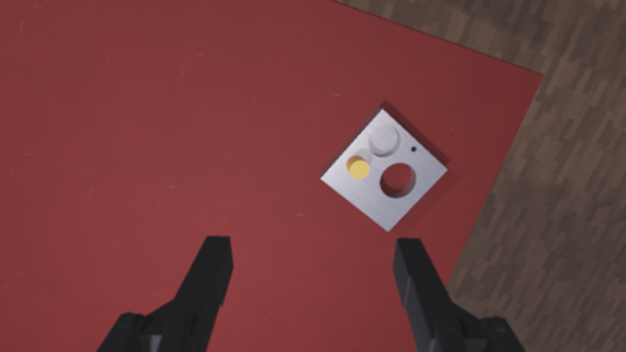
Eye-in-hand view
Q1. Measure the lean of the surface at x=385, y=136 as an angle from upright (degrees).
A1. 90

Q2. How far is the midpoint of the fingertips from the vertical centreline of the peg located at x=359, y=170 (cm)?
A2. 10.3

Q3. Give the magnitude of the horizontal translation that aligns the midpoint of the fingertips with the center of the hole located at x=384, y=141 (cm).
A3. 12.6

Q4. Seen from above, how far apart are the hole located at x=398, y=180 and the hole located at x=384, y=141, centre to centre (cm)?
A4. 5.6

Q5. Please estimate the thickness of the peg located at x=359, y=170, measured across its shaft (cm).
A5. 2.3

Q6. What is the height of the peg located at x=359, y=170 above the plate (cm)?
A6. 2.2

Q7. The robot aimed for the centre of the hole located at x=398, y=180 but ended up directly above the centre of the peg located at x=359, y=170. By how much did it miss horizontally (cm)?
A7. 6.2

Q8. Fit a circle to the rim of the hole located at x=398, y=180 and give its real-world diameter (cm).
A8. 4.8

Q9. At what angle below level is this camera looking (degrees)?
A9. 70

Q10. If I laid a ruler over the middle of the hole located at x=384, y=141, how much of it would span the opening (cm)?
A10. 4.1

